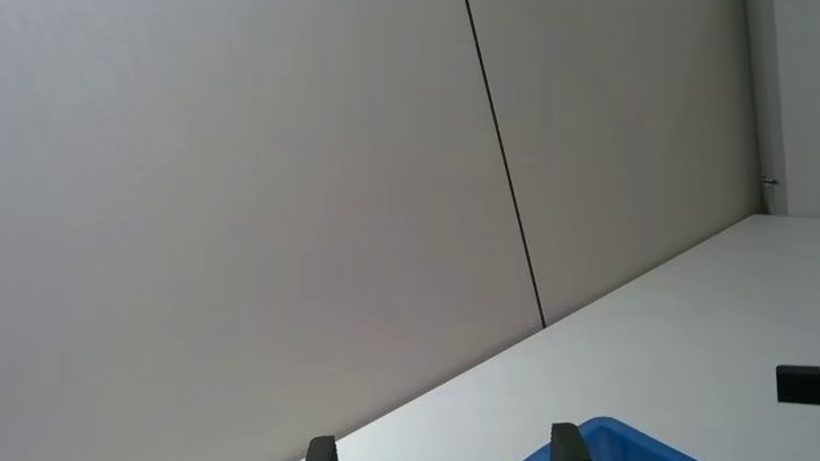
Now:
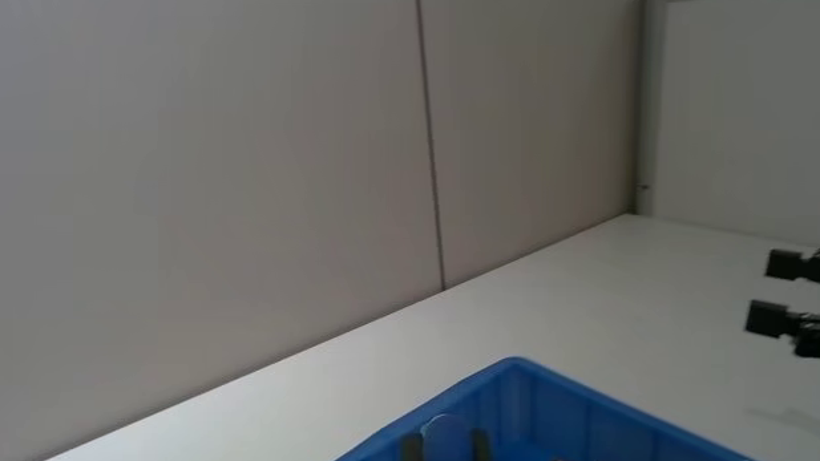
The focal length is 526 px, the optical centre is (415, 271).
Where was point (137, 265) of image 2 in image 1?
[239, 342]
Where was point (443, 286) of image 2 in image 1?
[543, 322]
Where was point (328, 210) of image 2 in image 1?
[412, 265]
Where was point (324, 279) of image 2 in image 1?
[416, 332]
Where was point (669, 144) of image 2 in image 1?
[796, 132]
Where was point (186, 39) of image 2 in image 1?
[259, 133]
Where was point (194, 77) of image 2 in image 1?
[270, 166]
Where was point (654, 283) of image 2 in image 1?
[790, 300]
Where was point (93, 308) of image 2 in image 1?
[206, 386]
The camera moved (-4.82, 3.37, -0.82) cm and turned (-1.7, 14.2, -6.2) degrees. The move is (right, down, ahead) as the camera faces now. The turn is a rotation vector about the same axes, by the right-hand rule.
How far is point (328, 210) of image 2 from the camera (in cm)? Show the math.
In image 1: (412, 265)
Lens distortion: small
With the camera's turn undone = (412, 265) rotated by (1.7, -14.2, 6.2) degrees = (280, 241)
Shift in x = 280 − 328 = -48 px
Pixels from centre = 280 − 415 = -135 px
Depth = (focal length × move right − pixels from centre × move ahead) ÷ shift = (526 × (-4.82) − (-135) × (-0.82)) ÷ (-48) = (-2535.32 − 110.7) ÷ (-48) = -2646.02 ÷ (-48) = 55.1 cm
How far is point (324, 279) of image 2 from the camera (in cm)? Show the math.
In image 1: (416, 332)
Lens distortion: small
With the camera's turn undone = (416, 332) rotated by (1.7, -14.2, 6.2) degrees = (277, 310)
Shift in x = 277 − 324 = -47 px
Pixels from centre = 277 − 415 = -138 px
Depth = (focal length × move right − pixels from centre × move ahead) ÷ shift = (526 × (-4.82) − (-138) × (-0.82)) ÷ (-47) = (-2535.32 − 113.16) ÷ (-47) = -2648.48 ÷ (-47) = 56.4 cm
